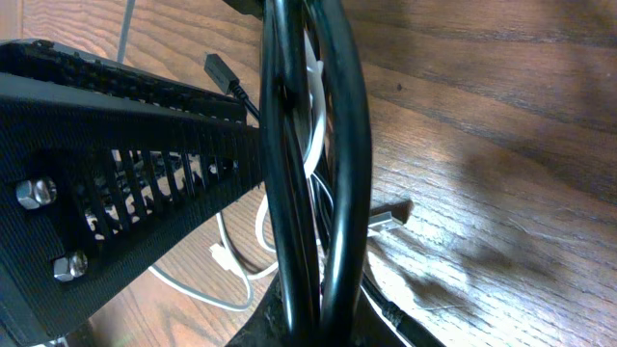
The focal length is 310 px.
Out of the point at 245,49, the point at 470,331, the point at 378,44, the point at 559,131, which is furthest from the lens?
the point at 245,49

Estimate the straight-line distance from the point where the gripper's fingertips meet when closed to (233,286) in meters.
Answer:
0.15

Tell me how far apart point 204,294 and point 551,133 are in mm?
249

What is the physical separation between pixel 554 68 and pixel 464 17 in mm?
39

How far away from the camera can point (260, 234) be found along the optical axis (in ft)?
0.67

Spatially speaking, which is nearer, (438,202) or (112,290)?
(112,290)

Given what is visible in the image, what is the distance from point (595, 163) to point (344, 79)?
0.10m

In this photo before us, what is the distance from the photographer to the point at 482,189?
123mm

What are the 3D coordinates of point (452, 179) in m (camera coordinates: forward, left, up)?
(0.130, -0.061, -0.003)

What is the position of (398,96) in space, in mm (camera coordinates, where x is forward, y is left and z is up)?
(144, -43, 34)

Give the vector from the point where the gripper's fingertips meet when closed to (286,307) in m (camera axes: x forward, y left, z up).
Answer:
(-0.028, 0.004, 0.006)

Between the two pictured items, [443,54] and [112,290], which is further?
[443,54]

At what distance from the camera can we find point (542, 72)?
4.32 inches

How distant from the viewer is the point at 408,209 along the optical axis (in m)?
0.14

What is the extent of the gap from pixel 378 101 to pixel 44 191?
129 mm

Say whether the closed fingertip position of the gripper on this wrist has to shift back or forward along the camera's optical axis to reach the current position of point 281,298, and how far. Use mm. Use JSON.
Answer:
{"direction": "back", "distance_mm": 24}

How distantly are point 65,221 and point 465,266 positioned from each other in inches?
5.46

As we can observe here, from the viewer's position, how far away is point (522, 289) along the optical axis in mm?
116

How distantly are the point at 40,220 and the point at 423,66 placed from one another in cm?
14.2

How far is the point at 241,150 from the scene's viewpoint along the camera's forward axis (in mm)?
98

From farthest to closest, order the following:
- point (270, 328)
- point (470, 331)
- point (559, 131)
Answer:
point (470, 331) > point (559, 131) > point (270, 328)

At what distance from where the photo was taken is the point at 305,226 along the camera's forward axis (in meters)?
0.07

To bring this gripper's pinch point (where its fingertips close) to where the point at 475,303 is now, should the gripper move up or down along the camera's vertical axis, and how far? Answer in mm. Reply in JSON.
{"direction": "down", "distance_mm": 19}

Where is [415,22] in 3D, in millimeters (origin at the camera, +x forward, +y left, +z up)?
(137, -48, 66)

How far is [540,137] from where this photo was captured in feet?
0.36

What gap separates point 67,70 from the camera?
0.11 metres

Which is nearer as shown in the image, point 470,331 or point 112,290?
point 112,290
